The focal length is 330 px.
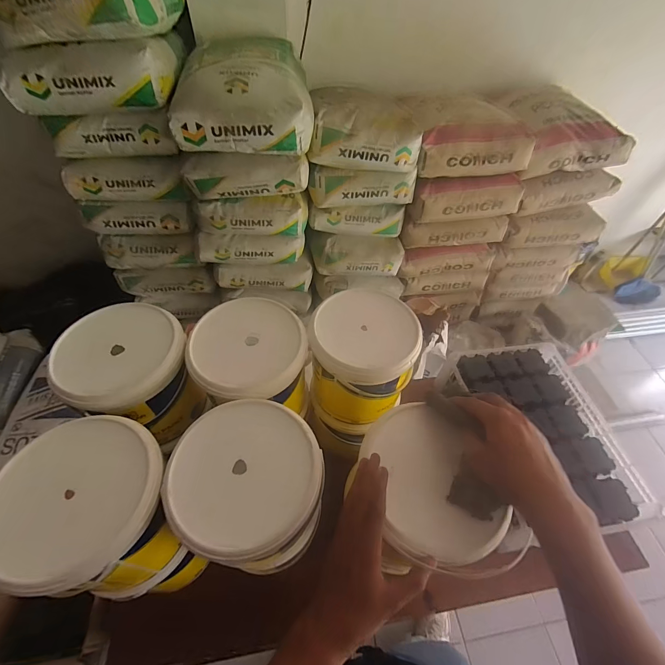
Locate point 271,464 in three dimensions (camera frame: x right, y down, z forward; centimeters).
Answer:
(-7.5, 16.2, 41.0)

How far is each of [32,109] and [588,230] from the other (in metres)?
1.799

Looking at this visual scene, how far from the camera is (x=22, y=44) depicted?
72.5 cm

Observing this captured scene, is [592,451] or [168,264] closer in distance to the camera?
[592,451]

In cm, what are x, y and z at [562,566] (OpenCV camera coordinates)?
(19.4, 19.8, 28.2)

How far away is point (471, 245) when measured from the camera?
4.439 feet

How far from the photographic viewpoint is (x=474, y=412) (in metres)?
0.380

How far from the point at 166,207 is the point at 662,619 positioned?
2234 millimetres

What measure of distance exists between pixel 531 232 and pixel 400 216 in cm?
57.1

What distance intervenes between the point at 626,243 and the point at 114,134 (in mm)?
2710

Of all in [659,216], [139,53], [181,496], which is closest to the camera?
[181,496]

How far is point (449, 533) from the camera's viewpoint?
0.373 m

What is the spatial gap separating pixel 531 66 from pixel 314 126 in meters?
1.267

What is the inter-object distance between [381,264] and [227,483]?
1025 millimetres

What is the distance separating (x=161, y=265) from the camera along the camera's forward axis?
117.6 centimetres

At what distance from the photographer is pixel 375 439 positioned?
427mm

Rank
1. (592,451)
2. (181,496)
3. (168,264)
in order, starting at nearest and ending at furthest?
(181,496) < (592,451) < (168,264)

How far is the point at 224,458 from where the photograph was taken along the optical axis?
41.1cm

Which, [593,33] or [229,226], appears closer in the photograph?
[229,226]

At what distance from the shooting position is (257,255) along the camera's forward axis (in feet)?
3.706

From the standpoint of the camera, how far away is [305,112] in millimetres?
845

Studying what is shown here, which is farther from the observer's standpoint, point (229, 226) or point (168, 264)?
point (168, 264)

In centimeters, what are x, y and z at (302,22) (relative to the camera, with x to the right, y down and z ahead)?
(-9.9, -101.3, 108.8)
